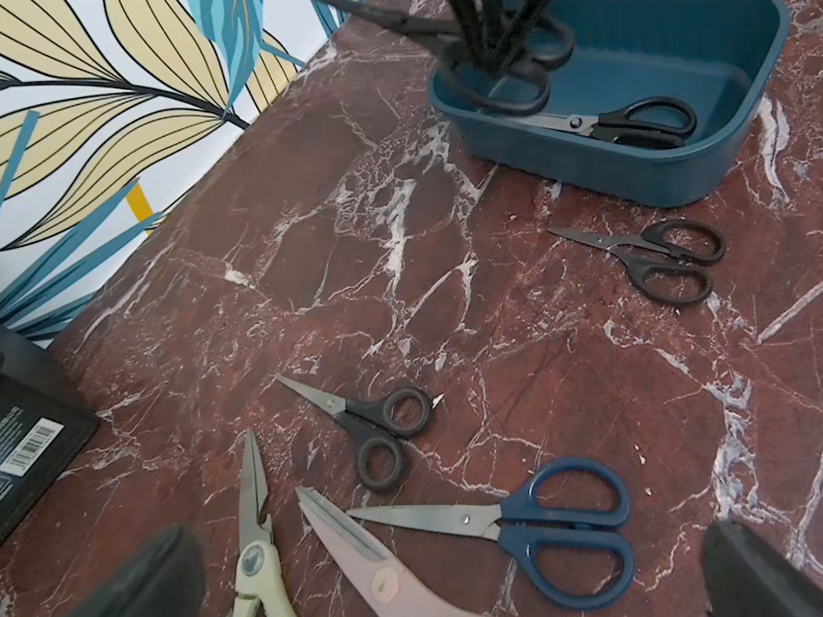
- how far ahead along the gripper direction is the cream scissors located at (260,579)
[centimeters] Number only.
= 13.4
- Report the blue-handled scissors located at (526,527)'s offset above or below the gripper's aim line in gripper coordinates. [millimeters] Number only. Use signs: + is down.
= +167
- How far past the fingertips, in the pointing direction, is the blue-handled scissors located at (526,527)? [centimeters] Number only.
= 12.6
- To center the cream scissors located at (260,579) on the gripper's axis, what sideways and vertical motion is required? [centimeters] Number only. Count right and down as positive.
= (-11.4, +22.1)
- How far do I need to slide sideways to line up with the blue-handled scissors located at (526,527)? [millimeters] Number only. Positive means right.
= +41
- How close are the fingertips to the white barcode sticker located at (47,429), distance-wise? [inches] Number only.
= 17.7
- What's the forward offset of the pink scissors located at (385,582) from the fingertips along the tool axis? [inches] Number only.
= 4.7
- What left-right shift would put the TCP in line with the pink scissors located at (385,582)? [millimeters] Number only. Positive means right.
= -36
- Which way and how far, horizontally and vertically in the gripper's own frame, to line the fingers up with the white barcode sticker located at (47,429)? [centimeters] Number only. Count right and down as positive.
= (-31.2, +21.5)
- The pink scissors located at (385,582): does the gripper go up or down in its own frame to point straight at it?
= down
